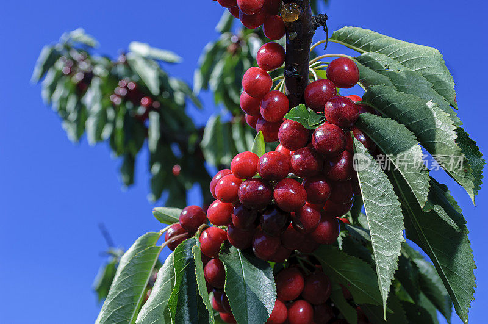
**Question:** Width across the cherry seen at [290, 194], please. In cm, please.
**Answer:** Probably around 2.4 centimetres.

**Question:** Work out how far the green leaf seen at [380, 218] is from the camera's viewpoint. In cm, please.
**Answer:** I'd say 40.2 centimetres.

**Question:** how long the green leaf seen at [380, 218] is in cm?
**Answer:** 11.3 centimetres or so.

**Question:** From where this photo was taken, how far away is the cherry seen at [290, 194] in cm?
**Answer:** Depth: 43.6 centimetres.

